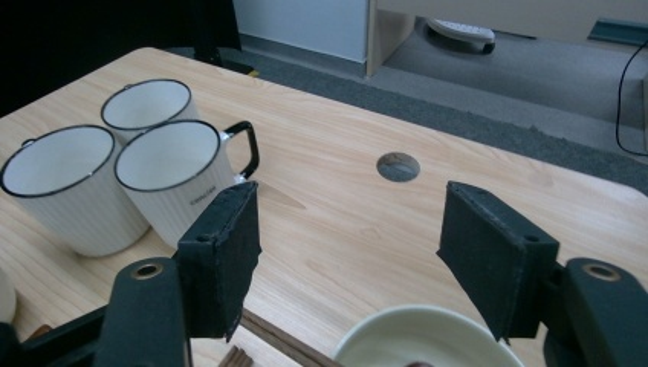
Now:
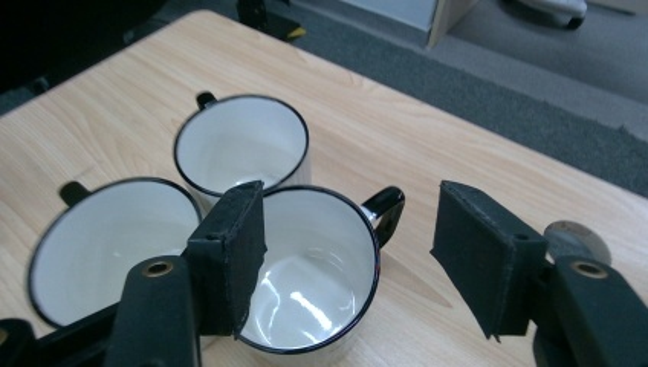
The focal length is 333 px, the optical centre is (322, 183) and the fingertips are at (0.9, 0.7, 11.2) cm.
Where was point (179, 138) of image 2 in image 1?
[106, 105]
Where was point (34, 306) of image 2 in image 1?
[7, 191]
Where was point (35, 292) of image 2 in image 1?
[7, 186]
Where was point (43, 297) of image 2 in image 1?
[13, 186]
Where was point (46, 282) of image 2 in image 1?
[13, 183]
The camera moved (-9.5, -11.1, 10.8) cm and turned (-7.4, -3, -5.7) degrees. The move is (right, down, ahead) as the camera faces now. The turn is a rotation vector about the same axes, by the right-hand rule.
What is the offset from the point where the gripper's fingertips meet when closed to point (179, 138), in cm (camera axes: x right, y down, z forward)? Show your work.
Match in image 1: (106, 105)
Lens distortion: small
Corrected for the turn = (106, 105) rotated by (7.4, 3, 5.7) degrees = (132, 40)
Disparity in y = 40 − 138 = -98 px
Pixels from centre = 40 − 183 = -143 px
Depth = (focal length × move down − pixels from centre × move ahead) / disparity = (333 × (-11.1) − (-143) × 10.8) / (-98) = (-3696.3 − (-1544.4)) / (-98) = -2151.9 / (-98) = 22.0 cm
Right of the camera = (x − centre x) × depth / focal length = (179 − 322) × 22.0 / 333 = -9.4 cm
Down from the camera = (y − centre y) × depth / focal length = (138 − 183) × 22.0 / 333 = -3.0 cm
From the fingertips = (right, down, depth) − fingertips = (-9.4, -3.0, 22.0) − (0.9, 0.7, 11.2) = (-10.3, -3.7, 10.8) cm
Is that point where the fingertips would close? no
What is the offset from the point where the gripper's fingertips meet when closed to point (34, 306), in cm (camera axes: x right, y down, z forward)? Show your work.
Match in image 1: (7, 191)
Lens distortion: small
Corrected for the turn = (7, 191) rotated by (7.4, 3, 5.7) degrees = (38, 119)
Disparity in y = 119 − 306 = -187 px
Pixels from centre = 119 − 183 = -64 px
Depth = (focal length × move down − pixels from centre × move ahead) / disparity = (333 × (-11.1) − (-64) × 10.8) / (-187) = (-3696.3 − (-691.2)) / (-187) = -3005.1 / (-187) = 16.1 cm
Right of the camera ≈ -14.1 cm
Down from the camera ≈ 6.0 cm
From the fingertips = (right, down, depth) − fingertips = (-14.1, 6.0, 16.1) − (0.9, 0.7, 11.2) = (-15.0, 5.3, 4.9) cm
Is that point where the fingertips would close? no
